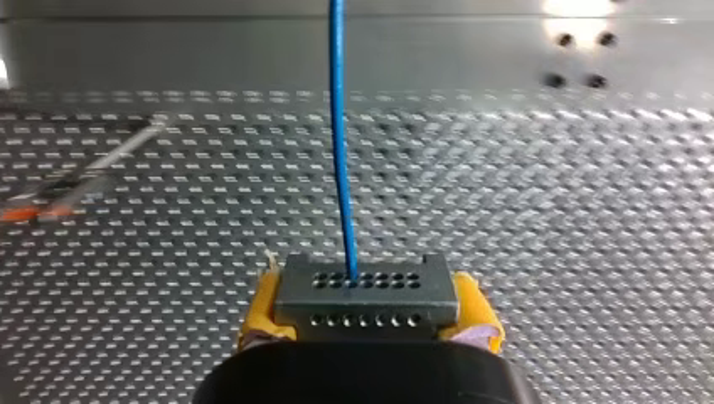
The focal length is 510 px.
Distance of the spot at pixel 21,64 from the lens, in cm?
37.7 centimeters.
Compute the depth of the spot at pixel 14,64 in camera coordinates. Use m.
0.377 meters.
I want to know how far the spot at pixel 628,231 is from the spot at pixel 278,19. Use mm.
330 millimeters.
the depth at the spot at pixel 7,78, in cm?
38.1 centimeters.
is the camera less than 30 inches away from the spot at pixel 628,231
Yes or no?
Yes.
